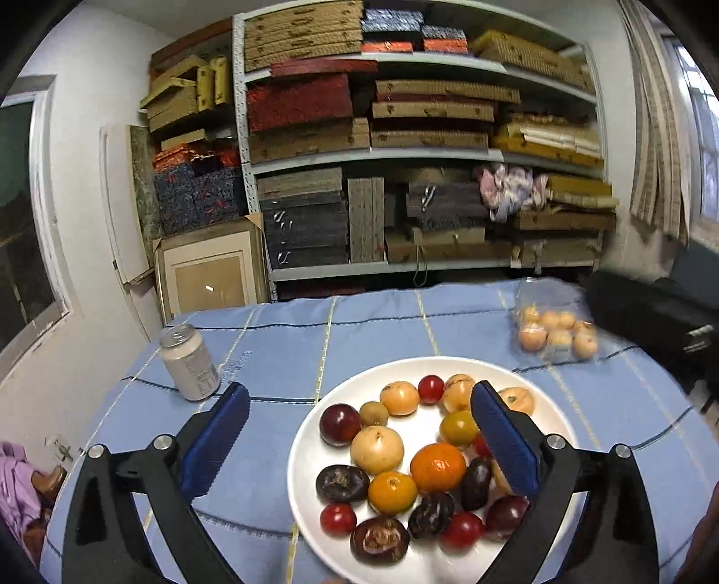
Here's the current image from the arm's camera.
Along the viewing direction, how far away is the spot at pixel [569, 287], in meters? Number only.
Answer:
0.359
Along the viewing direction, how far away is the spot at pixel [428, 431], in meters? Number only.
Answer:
0.252
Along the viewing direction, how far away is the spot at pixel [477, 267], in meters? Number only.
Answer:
1.238
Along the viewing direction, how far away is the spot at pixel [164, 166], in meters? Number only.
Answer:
1.081
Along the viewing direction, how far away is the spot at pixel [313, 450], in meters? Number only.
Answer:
0.223
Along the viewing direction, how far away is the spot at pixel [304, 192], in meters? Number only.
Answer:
1.146
